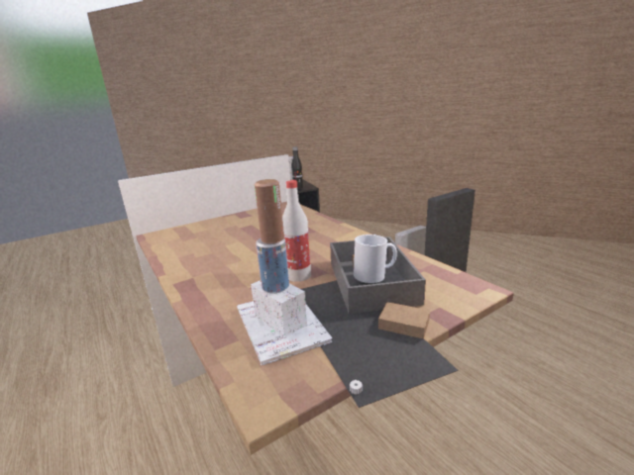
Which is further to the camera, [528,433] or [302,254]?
[528,433]

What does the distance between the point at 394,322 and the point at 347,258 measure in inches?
15.39

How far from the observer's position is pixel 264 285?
82.5 cm

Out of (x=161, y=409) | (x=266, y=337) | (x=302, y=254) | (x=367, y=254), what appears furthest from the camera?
(x=161, y=409)

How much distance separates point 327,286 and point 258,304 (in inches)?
9.77

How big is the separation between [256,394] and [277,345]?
128mm

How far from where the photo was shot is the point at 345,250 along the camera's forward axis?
1.175 meters

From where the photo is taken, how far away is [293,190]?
3.319ft

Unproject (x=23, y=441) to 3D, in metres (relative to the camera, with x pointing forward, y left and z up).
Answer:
(1.611, 1.319, -0.918)

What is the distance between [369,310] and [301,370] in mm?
259

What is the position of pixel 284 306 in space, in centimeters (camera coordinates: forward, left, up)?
(79.7, 7.2, -15.3)

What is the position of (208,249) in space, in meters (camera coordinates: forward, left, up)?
(1.363, 0.412, -0.047)

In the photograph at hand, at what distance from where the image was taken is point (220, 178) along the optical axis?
1692 millimetres

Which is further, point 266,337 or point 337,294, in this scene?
point 337,294

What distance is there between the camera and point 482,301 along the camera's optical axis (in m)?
0.938

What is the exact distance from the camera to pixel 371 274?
1.009 m

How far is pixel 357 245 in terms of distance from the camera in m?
1.008

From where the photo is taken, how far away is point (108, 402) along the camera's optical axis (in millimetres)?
1799

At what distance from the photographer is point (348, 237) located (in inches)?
55.33

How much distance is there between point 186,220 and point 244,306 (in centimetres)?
85.6

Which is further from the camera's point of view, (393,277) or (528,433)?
(528,433)

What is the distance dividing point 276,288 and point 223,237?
73.5 cm

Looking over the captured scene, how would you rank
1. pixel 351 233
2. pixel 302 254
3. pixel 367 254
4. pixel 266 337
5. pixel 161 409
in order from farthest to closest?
pixel 161 409, pixel 351 233, pixel 302 254, pixel 367 254, pixel 266 337
